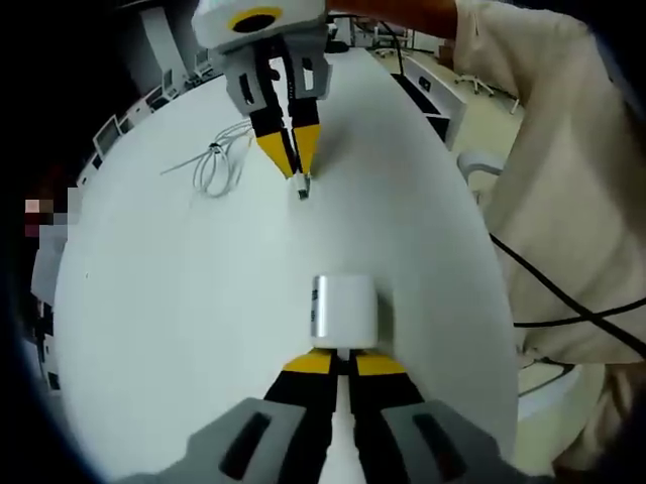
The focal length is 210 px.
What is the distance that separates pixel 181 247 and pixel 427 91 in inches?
24.69

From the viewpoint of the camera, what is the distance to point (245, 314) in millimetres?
141

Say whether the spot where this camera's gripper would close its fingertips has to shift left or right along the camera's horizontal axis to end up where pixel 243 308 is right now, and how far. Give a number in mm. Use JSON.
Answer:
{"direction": "left", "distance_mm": 68}

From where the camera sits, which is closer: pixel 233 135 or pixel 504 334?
pixel 504 334

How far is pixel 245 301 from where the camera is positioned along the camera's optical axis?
0.477 feet

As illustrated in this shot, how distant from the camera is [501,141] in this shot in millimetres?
1061

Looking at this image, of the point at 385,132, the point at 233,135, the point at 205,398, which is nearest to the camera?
the point at 205,398

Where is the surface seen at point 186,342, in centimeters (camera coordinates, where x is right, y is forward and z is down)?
(-12.8, 13.2, 7.9)

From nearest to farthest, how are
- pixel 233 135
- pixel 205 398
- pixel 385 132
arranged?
1. pixel 205 398
2. pixel 385 132
3. pixel 233 135

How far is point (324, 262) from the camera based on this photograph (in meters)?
0.15

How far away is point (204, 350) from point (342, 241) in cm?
14.2

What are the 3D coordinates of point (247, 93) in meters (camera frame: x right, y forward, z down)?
(-0.070, 0.121, -0.120)

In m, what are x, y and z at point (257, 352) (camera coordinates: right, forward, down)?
(-0.057, 0.129, 0.073)

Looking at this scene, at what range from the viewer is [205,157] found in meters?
0.23

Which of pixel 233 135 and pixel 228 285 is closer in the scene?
pixel 228 285

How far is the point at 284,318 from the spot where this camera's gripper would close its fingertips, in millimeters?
38

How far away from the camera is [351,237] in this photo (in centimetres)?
16.0

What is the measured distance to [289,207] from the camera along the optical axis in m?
0.18

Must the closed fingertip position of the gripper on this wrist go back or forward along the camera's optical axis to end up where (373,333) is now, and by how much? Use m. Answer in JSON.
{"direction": "back", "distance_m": 0.024}

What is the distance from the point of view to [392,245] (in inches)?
6.09

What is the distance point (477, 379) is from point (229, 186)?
0.28m

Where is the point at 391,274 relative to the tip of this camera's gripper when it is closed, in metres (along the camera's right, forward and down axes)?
(0.039, 0.021, -0.032)

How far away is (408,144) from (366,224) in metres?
0.11

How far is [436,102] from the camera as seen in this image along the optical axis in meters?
0.40

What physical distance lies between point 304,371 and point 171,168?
0.34 metres

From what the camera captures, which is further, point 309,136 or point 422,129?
point 422,129

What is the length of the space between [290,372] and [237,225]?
0.14 meters
